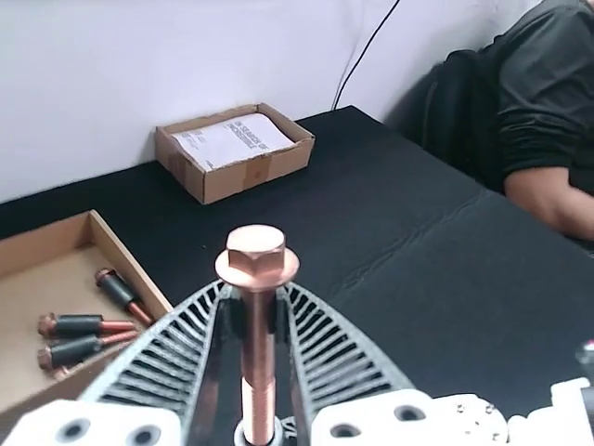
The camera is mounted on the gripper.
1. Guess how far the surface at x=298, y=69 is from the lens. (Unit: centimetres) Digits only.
78.3
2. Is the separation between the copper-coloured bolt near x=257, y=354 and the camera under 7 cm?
nope
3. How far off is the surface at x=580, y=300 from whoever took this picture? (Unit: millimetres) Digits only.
567
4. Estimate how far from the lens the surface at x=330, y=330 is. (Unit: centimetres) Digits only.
10.2
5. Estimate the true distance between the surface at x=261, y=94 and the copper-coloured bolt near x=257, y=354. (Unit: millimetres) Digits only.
679
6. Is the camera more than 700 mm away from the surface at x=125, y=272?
nope
